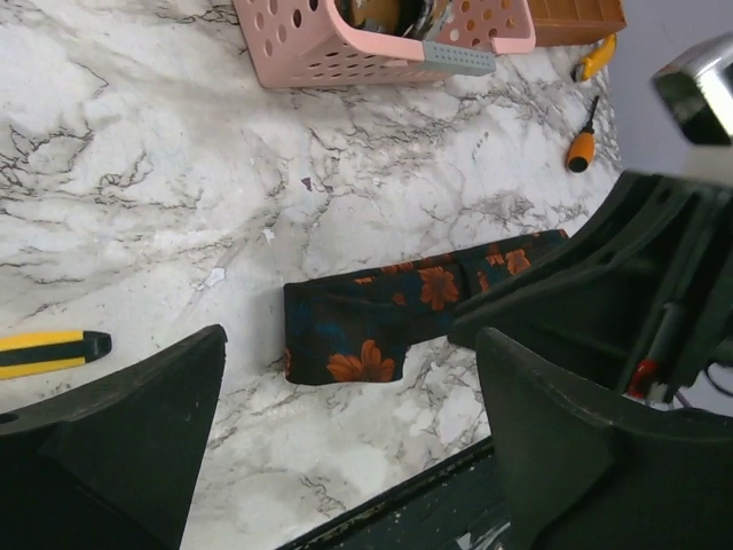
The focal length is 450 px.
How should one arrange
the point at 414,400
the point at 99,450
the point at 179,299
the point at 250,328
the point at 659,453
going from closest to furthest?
the point at 659,453 < the point at 99,450 < the point at 179,299 < the point at 250,328 < the point at 414,400

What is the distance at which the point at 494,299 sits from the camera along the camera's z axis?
0.236 metres

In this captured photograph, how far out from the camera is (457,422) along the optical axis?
1.180 feet

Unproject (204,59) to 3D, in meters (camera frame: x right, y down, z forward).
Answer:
(-0.092, -0.123, 0.248)

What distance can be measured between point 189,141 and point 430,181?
0.641 ft

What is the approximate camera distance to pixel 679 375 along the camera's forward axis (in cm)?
18.9

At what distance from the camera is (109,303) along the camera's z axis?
0.205 metres

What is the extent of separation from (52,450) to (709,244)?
0.215 metres

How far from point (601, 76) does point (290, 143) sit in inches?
23.54

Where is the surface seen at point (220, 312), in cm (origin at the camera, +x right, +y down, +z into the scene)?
(-8.0, 1.7, 23.9)

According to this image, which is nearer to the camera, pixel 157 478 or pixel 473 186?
pixel 157 478

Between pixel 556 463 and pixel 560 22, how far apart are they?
51.9cm

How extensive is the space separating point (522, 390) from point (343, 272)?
20.3cm

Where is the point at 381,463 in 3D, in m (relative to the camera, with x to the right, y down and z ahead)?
(0.008, 0.124, 0.303)

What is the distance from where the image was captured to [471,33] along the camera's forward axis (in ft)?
1.186

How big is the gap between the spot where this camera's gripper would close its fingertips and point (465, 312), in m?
0.110

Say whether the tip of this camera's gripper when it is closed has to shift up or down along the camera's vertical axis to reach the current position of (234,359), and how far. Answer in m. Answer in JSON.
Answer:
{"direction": "down", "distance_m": 0.024}

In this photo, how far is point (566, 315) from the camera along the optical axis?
8.03 inches

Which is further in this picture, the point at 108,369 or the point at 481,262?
the point at 481,262

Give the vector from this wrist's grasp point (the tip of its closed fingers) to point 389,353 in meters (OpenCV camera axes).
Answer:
(0.018, 0.022, 0.105)

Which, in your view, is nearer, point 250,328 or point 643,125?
point 250,328

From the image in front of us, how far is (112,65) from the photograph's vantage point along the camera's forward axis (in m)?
0.216

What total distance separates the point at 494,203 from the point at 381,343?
23.8 centimetres

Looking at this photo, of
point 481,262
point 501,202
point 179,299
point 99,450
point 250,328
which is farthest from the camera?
point 501,202

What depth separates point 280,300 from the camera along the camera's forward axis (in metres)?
0.264

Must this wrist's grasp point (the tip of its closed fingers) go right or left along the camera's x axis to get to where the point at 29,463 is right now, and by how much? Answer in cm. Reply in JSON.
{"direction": "left", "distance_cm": 4.2}

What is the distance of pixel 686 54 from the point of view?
19.7 centimetres
